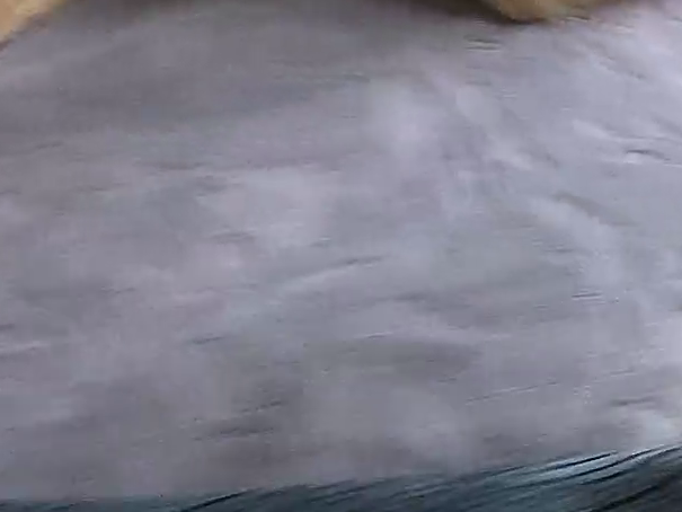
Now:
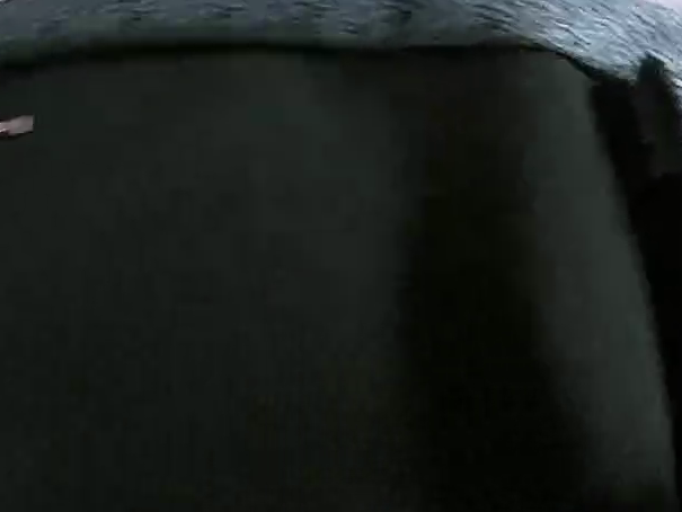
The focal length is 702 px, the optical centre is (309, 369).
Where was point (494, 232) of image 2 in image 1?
out of view
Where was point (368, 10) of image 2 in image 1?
out of view
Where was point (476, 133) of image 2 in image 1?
out of view
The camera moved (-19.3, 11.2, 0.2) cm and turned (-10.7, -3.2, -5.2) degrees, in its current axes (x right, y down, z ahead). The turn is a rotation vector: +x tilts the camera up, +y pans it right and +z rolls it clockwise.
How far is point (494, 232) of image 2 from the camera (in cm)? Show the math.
Same point in image 1: out of view, so can't triangulate
Estimated depth ~ 16.1 cm
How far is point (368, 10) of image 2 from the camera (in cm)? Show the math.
Same point in image 1: out of view, so can't triangulate
Estimated depth ~ 16.8 cm
